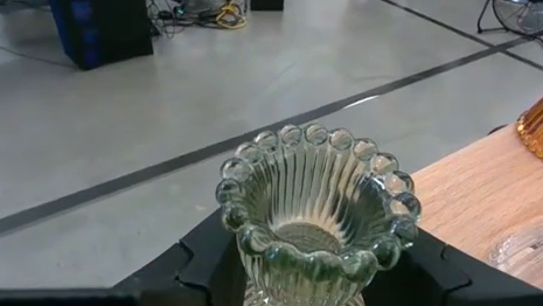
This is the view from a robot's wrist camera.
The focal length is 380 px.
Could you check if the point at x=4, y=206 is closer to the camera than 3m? yes
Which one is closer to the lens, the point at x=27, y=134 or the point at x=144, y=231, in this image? the point at x=144, y=231
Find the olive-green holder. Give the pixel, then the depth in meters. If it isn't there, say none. x=315, y=223, 0.09m
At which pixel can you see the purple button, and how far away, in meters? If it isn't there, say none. none
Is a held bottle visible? no
